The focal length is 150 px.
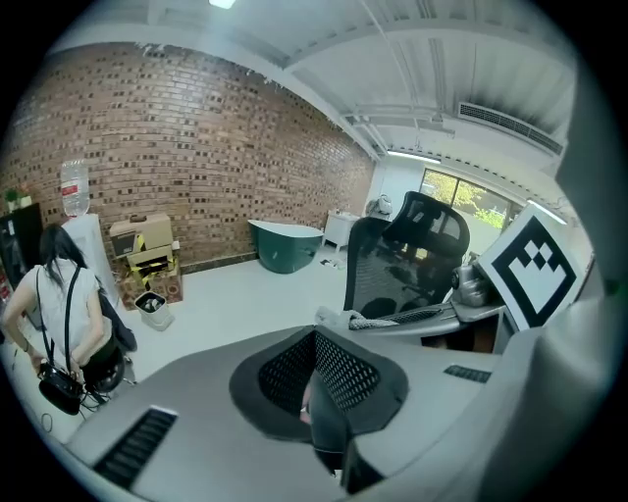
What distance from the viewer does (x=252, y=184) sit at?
1666 mm

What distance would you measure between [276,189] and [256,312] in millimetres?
1559

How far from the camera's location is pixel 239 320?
4.043 feet

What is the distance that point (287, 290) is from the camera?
1.801 m

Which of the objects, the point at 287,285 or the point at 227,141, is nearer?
the point at 227,141

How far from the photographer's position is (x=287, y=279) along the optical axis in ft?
6.604

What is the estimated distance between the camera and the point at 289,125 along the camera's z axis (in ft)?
5.512

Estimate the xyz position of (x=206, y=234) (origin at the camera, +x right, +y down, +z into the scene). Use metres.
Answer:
(-1.216, -0.142, 1.451)

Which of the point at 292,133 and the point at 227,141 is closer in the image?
the point at 227,141

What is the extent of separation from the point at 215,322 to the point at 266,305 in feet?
1.776

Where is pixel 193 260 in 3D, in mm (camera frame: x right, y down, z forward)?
(-1373, 147, 1410)

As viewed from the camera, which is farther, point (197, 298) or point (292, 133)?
point (292, 133)

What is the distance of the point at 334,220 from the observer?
308.3 cm

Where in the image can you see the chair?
(391, 263)

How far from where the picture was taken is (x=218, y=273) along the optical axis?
1711mm

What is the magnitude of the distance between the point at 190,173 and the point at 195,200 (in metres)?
0.285

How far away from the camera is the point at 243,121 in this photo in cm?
127.4

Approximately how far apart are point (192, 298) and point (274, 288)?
0.928 meters
